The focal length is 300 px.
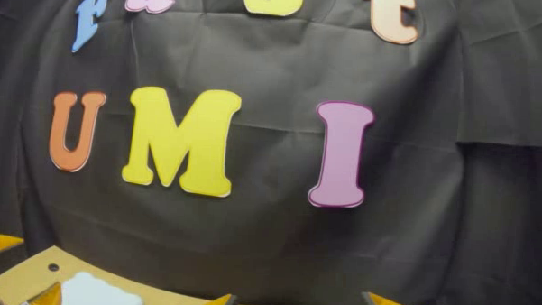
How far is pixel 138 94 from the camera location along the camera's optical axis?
796 mm

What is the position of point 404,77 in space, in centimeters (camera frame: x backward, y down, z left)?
(-80.5, -27.0, -39.2)

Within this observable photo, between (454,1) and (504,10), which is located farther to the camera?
(454,1)

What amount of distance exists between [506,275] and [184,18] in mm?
1328

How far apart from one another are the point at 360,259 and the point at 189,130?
0.652m

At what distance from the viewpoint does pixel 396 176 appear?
82.3 centimetres

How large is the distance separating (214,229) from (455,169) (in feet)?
2.614

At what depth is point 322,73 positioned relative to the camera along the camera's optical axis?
814 mm

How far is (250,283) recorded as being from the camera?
798 mm

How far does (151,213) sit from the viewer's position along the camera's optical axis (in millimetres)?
800

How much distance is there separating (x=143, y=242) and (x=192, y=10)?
82.3 cm

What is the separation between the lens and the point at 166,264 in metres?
0.814

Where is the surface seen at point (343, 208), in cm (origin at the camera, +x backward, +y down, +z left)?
(-80.9, 17.8, -20.6)

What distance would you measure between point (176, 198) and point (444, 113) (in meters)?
0.888

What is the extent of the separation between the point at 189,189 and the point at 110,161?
28.3 cm

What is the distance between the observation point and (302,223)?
0.797m

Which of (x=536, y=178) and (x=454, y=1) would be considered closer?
(x=536, y=178)

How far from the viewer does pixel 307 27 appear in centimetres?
81.5

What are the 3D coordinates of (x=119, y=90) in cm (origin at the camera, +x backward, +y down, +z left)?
(-82.6, -23.3, 47.3)

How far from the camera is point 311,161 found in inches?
31.12
